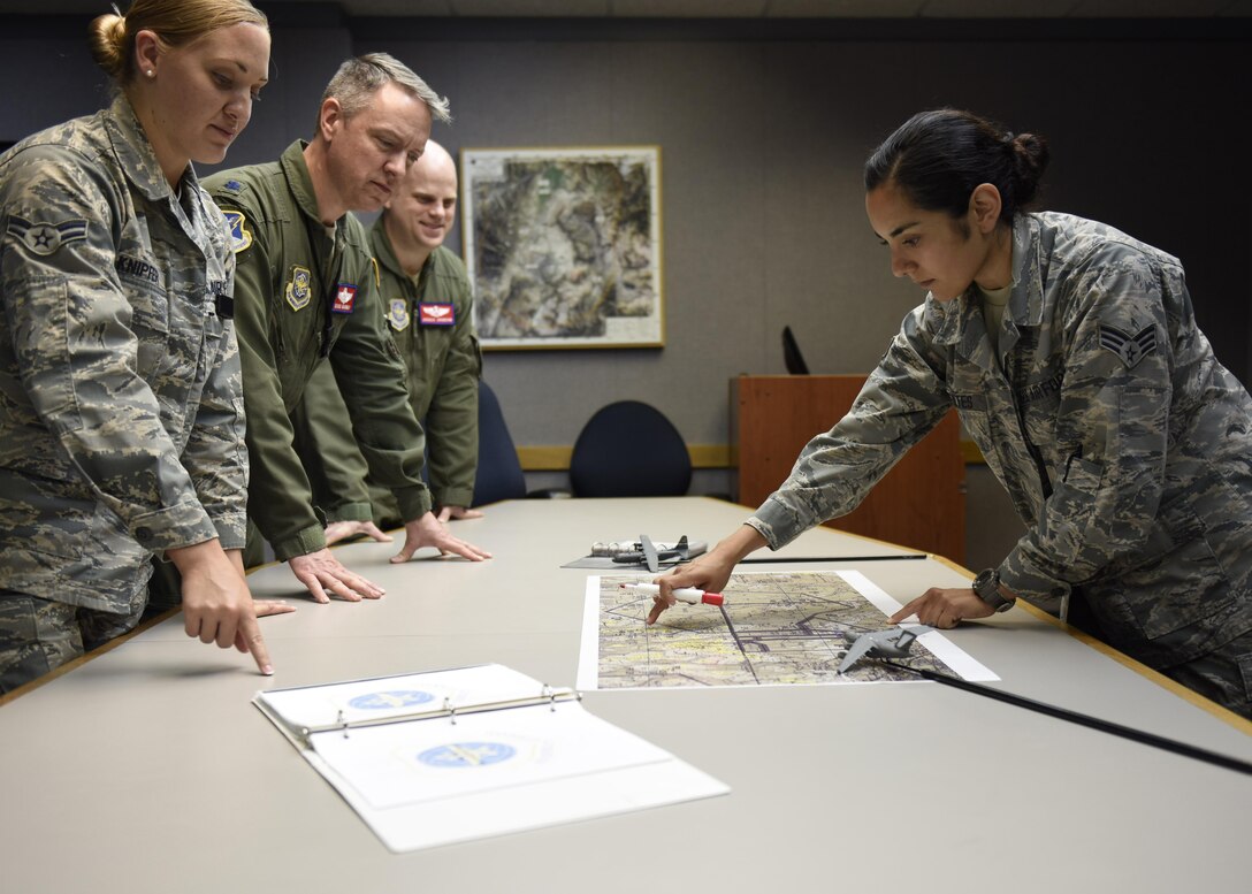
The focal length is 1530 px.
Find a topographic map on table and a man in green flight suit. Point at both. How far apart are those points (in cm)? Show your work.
Topographic map on table: at (750, 635), depth ≈ 181.7 cm
Man in green flight suit: at (329, 315), depth ≈ 250.4 cm
Gap in the image plane ≈ 76.9 cm
Depth gap = 250.4 − 181.7 = 68.7 cm
Total distance = √(gap in the image plane² + depth gap²) = √(76.9² + 68.7²) = 103.1 cm
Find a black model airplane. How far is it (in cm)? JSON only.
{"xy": [882, 643], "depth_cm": 166.8}
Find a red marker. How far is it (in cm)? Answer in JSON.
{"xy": [679, 594], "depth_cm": 190.9}
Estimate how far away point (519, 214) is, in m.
4.806
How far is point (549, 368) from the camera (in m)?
4.876
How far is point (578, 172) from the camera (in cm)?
479.9
